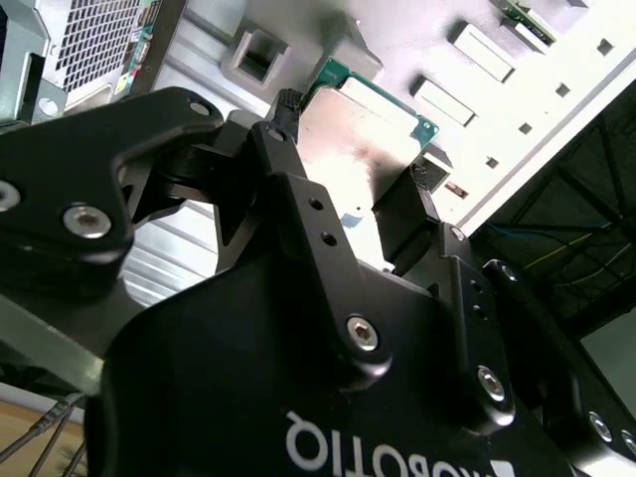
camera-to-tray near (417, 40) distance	30.3 cm
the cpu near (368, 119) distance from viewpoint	14.2 cm
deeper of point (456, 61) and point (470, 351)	Point (456, 61)
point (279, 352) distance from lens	6.8 cm
